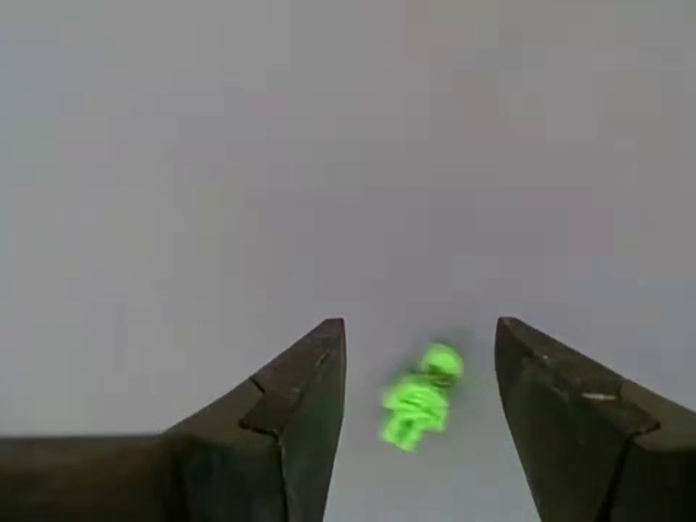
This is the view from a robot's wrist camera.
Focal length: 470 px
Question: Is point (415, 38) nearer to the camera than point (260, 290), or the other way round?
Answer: point (415, 38)

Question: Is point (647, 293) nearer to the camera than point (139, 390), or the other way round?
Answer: point (647, 293)

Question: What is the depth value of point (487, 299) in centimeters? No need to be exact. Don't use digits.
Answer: fourteen centimetres

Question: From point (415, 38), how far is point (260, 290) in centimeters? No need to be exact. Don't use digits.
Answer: nine centimetres

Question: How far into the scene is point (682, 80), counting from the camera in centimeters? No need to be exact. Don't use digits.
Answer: twelve centimetres

